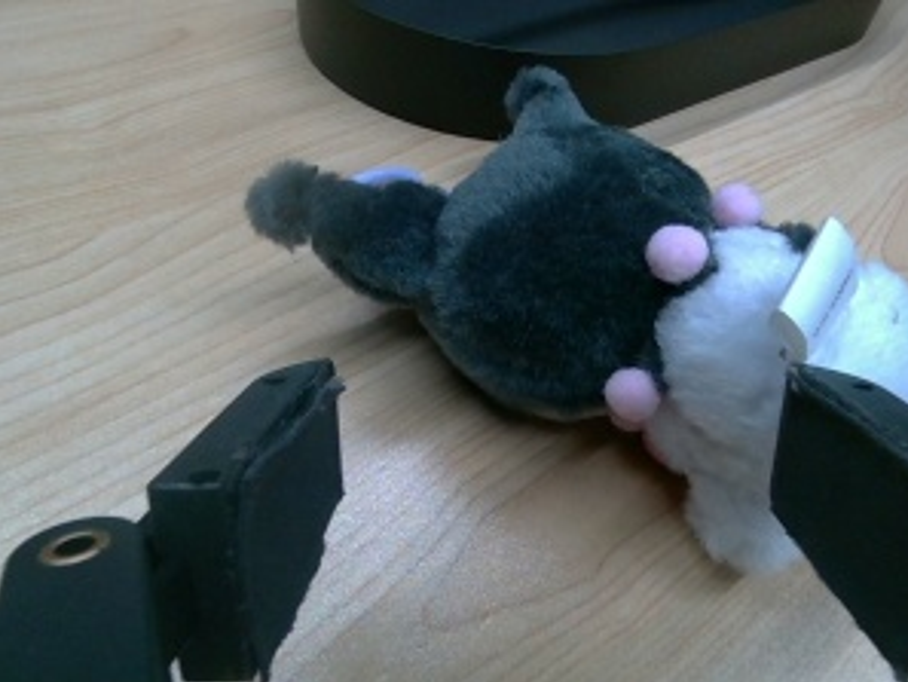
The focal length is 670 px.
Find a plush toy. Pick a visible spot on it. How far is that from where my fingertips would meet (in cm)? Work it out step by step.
Where the fingertips would meet: pixel (552, 411), depth ≈ 11.4 cm
Plush toy: pixel (591, 279), depth ≈ 12.1 cm
Forward = object depth - fingertip depth = 12.1 - 11.4 = 0.7 cm
Right of the fingertips ≈ 0.8 cm
Down from the fingertips ≈ -2.3 cm
Straight-line distance = sqrt(forward^2 + right^2 + down^2) = sqrt(0.7^2 + 0.8^2 + (-2.3)^2) = 2.5 cm
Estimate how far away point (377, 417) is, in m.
0.145
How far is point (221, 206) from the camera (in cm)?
18.2
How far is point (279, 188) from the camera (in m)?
0.134
